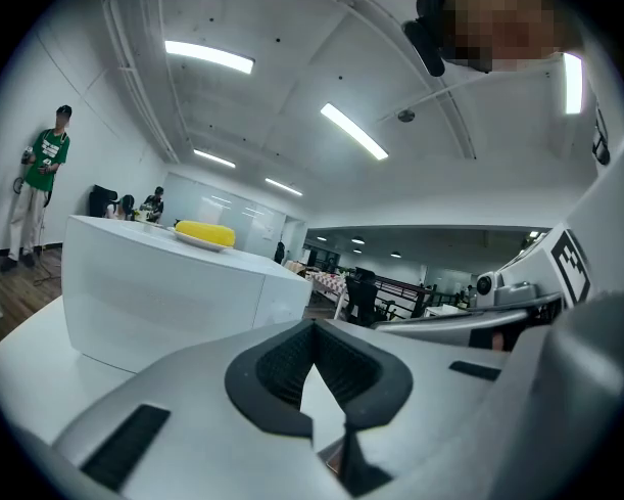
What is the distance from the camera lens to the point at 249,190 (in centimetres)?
479.7

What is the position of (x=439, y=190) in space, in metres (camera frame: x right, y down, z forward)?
(2.388, -1.099, 2.305)

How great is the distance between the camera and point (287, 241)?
5456 millimetres

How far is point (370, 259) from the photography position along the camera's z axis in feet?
21.295

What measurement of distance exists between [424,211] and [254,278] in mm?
3306

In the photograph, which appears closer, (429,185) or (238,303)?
(238,303)

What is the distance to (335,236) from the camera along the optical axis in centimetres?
596.4

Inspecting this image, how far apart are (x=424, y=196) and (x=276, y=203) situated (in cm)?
438.7

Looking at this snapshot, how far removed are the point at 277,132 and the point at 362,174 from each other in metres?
2.615

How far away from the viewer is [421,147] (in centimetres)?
237.4

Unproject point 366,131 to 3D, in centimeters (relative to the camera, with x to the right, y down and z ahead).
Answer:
(72.7, -158.5, 170.3)

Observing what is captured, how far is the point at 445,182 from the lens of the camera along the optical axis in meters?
2.206

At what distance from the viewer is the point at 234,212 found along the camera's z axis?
464.8 cm

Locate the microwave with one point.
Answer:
(161,293)

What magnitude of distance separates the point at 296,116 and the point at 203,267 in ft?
12.328

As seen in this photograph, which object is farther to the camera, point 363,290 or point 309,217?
point 309,217

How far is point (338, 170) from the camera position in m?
4.322

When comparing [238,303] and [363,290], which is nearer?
[238,303]
